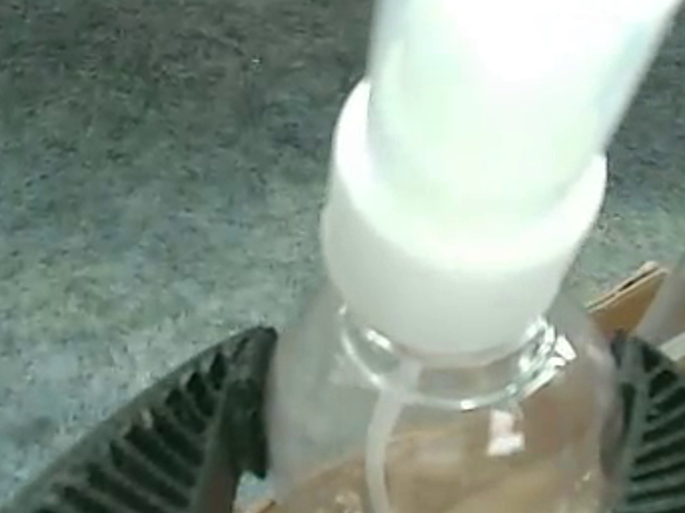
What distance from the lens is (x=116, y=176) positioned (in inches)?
8.81

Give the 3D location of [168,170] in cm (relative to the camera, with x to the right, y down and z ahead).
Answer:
(-4.4, -2.2, 22.7)

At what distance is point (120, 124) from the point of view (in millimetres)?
234

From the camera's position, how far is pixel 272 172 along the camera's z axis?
0.230m

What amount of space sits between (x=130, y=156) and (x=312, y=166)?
46 mm

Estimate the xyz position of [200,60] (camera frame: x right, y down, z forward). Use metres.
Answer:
(-0.040, -0.055, 0.250)

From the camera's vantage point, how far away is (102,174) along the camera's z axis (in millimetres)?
224

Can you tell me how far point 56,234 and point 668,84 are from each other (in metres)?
0.180

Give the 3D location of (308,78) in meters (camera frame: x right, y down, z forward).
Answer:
(-0.010, -0.050, 0.251)

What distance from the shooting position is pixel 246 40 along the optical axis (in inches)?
10.13

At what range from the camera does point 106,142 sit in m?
0.230

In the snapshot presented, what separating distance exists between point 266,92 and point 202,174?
3.4cm

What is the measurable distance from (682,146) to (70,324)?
17.1 centimetres

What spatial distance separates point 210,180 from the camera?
0.744 ft

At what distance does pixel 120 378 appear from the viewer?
0.193 m

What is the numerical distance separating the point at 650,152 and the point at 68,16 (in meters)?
0.169

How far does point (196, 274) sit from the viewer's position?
8.27 inches

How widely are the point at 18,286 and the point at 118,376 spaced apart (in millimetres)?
33
